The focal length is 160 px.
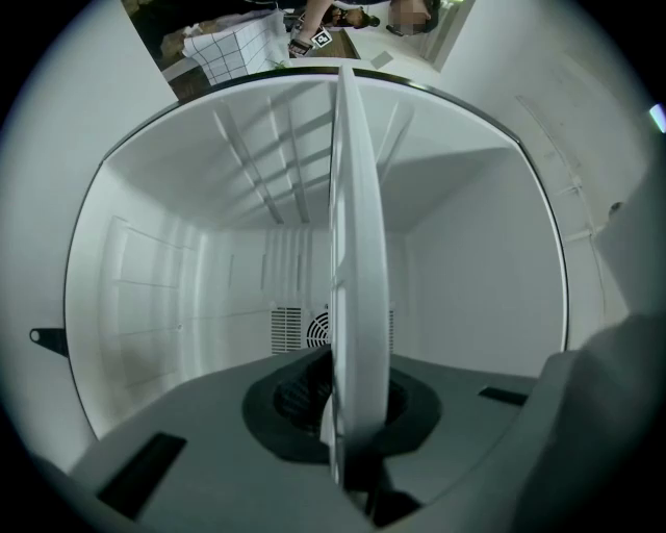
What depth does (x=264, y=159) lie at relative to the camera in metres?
0.11

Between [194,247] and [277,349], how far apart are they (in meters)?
0.22

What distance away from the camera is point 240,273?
234 mm

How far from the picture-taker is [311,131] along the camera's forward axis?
93mm

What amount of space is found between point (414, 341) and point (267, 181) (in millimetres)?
299

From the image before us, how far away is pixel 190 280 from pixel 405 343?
37.0 centimetres

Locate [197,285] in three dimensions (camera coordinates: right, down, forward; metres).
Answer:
(-0.235, 0.032, 0.221)

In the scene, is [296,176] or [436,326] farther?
[436,326]

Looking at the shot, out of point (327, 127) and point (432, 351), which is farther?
point (432, 351)

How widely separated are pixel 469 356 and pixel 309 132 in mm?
259

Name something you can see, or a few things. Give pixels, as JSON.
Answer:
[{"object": "shelf", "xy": [359, 250]}]

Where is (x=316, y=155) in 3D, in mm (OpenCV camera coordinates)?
(-14, -94, 116)

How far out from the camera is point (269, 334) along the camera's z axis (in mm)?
220

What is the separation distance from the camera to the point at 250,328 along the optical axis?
22.0cm

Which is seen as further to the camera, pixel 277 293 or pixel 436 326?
pixel 277 293

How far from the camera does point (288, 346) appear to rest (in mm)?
218

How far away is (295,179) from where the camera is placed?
5.65 inches

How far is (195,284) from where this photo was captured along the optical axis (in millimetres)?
218
